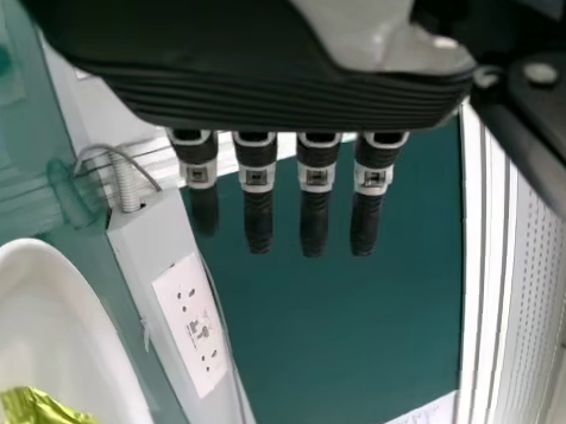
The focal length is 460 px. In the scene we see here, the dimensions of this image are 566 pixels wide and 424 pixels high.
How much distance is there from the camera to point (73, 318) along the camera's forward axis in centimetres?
27.7

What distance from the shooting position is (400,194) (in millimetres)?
670

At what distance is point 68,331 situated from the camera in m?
0.270

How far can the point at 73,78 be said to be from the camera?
0.405 metres

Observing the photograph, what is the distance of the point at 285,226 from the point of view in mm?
630
